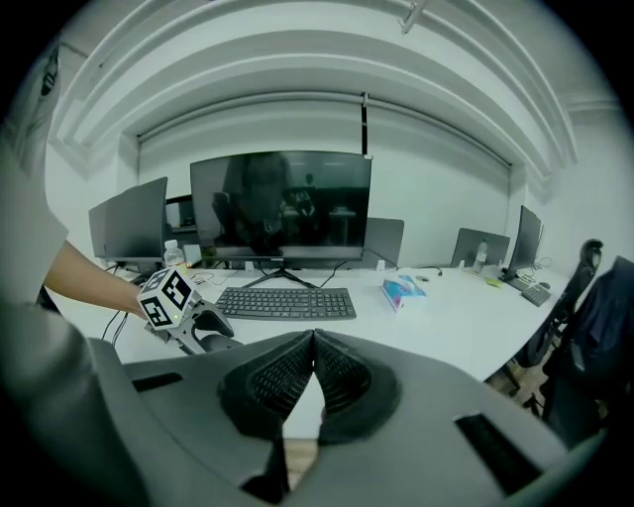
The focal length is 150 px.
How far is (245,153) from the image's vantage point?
0.391 metres

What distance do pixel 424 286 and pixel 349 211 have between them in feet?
1.487

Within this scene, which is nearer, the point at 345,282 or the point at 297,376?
the point at 297,376

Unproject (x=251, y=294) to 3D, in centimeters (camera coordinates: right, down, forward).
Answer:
(-20.9, 12.4, 44.6)

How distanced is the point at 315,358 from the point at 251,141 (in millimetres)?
1055

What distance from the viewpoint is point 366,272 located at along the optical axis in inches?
26.68

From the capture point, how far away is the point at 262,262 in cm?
64.2

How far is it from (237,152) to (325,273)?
87.4 centimetres

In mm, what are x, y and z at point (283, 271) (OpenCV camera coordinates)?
(-138, 67, 610)

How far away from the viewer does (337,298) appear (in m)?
0.451

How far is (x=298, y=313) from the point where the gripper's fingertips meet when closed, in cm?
30.5

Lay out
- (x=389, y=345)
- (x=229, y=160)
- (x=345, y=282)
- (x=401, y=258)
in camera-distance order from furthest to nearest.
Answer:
(x=401, y=258) > (x=345, y=282) > (x=229, y=160) > (x=389, y=345)

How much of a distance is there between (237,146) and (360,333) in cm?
110.7

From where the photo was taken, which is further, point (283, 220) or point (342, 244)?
point (342, 244)

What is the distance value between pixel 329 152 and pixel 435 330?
0.603 m

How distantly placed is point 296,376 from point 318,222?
1.454 feet

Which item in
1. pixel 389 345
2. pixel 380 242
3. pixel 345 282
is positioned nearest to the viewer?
pixel 389 345

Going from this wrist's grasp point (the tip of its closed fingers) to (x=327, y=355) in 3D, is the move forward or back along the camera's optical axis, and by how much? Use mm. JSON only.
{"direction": "back", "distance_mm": 23}

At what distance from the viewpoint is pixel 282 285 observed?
0.543 metres

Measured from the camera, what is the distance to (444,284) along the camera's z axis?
22.08 inches

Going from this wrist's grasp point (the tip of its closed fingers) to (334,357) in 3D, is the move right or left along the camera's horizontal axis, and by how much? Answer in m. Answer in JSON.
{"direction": "right", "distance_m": 0.017}

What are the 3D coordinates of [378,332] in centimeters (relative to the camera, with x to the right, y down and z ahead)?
(15.8, 19.5, 34.2)

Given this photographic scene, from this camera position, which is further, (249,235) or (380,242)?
(380,242)

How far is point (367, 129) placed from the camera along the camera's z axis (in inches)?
28.48

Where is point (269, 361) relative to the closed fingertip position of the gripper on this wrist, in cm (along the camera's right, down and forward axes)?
(-1.5, -0.3, -4.7)

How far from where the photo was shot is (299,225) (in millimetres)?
480

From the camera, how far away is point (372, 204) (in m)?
0.862
